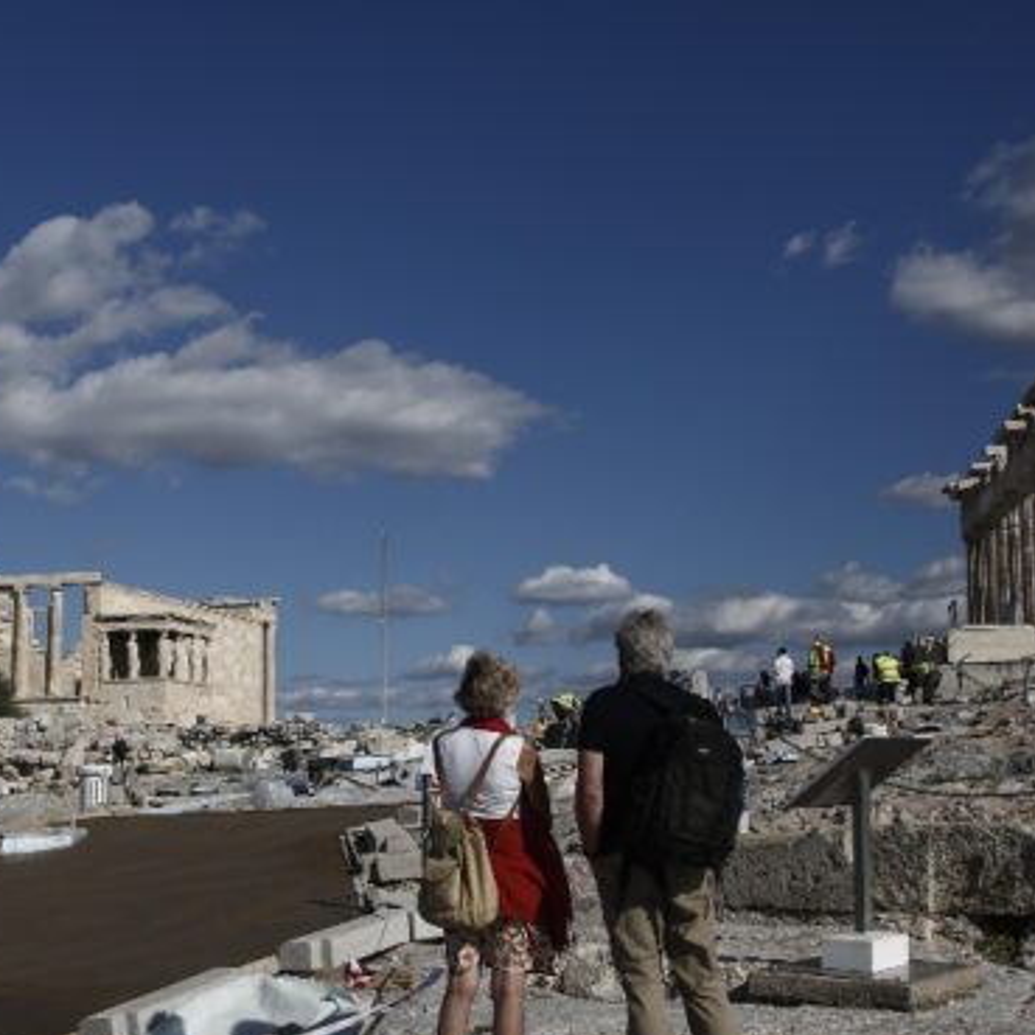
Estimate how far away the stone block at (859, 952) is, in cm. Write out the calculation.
Endpoints: (820, 955), (910, 955)
Actual span ~ 39.3 cm
Span in pixels = 910 - 820 = 90 px
Focal length ~ 1550 px
Depth = focal length * actual span / span in pixels = 1550 * 39.3 / 90 = 676.8 cm
